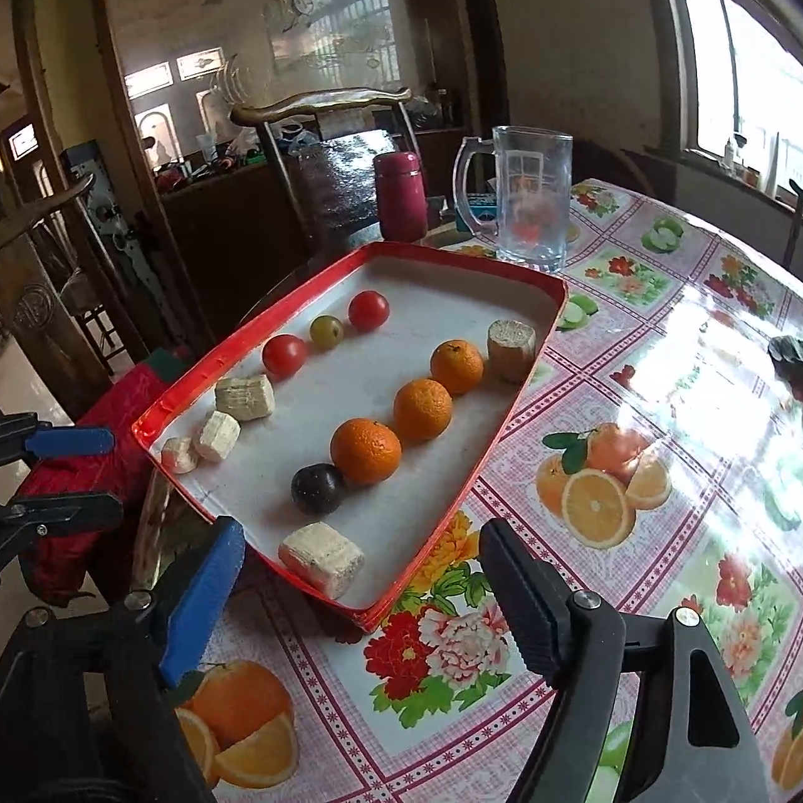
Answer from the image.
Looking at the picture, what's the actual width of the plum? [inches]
roughly 1.1 inches
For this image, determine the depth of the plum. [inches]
roughly 7.6 inches
